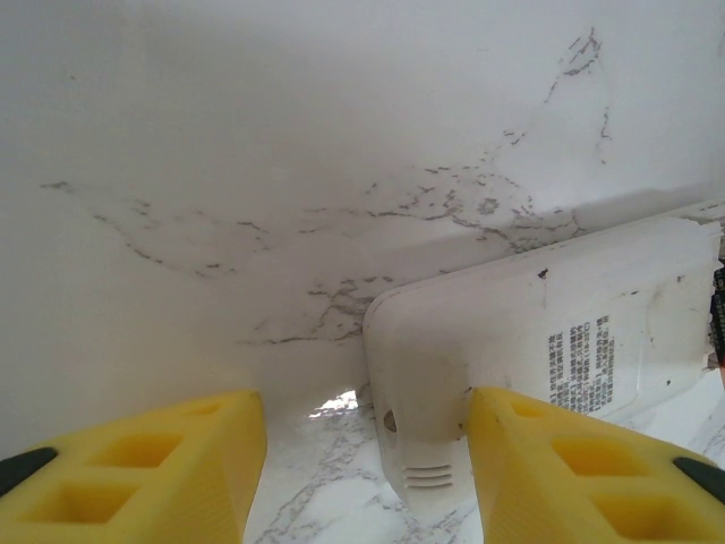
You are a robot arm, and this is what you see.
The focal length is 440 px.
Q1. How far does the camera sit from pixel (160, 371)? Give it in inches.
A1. 3.2 inches.

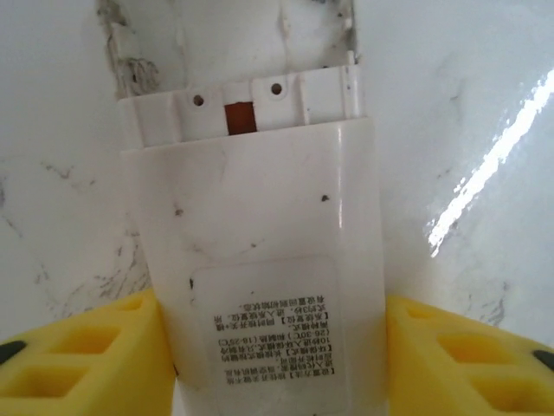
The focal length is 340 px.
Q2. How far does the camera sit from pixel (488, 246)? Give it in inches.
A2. 3.4 inches.

